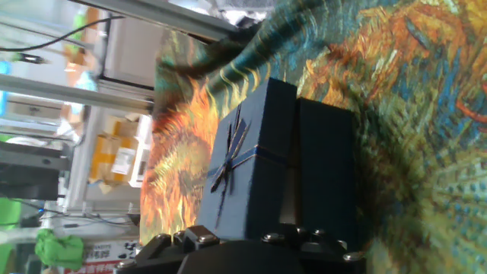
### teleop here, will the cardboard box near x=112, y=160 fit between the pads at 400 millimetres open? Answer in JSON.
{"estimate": true}

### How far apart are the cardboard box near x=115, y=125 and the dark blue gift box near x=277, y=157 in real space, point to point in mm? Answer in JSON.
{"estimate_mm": 1689}

